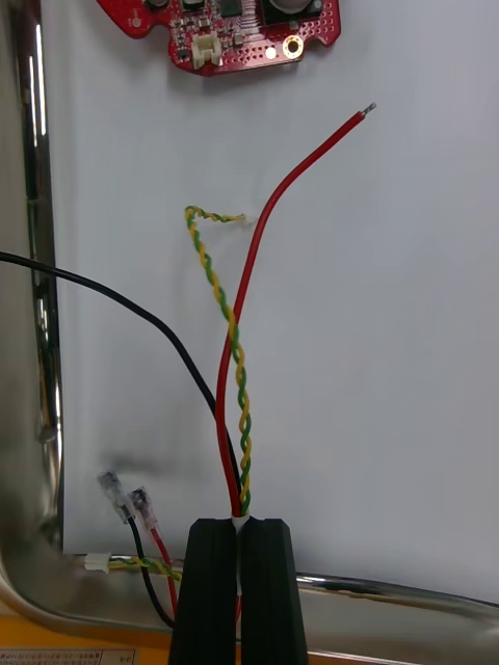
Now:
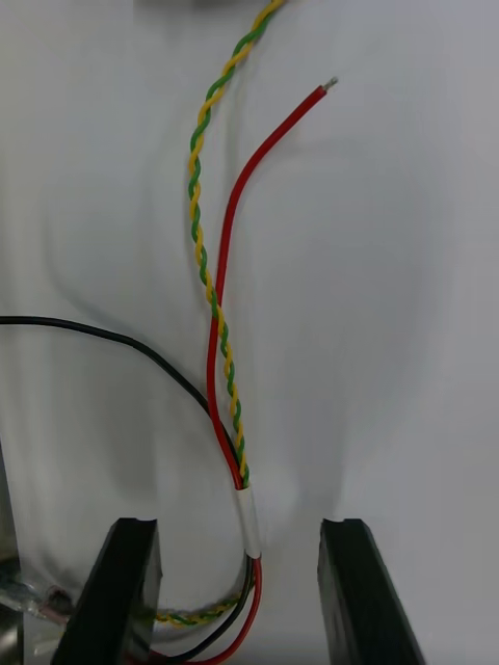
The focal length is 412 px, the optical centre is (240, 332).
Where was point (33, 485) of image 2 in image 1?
[82, 399]
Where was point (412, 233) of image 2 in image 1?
[340, 232]
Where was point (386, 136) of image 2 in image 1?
[322, 171]
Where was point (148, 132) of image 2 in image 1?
[173, 163]
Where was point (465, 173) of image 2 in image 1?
[373, 195]
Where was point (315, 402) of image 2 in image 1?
[277, 346]
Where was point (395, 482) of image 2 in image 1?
[333, 408]
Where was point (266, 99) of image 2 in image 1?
[247, 146]
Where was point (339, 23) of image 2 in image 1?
[292, 102]
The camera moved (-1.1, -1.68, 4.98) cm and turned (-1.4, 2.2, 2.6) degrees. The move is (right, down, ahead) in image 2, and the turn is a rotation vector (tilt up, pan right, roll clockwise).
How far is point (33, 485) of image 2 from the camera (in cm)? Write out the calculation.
In image 1: (82, 399)
Lens distortion: small
Without the rotation = (82, 399) rotated by (1.4, -2.2, -2.6) degrees = (67, 397)
Shift in y = 397 - 485 = -88 px
Pixels from centre = 397 - 332 = 65 px
Depth = (focal length * move down - pixels from centre * move ahead) / shift = (412 * (-1.68) - 65 * 4.98) / (-88) = (-692.16 - 323.7) / (-88) = -1015.86 / (-88) = 11.5 cm
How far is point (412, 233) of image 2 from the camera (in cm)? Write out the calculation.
In image 1: (340, 232)
Lens distortion: small
Without the rotation = (340, 232) rotated by (1.4, -2.2, -2.6) degrees = (319, 218)
Shift in x = 319 - 412 = -93 px
Pixels from centre = 319 - 240 = 79 px
Depth = (focal length * move right - pixels from centre * move ahead) / shift = (412 * (-1.1) - 79 * 4.98) / (-93) = (-453.2 - 393.42) / (-93) = -846.62 / (-93) = 9.1 cm
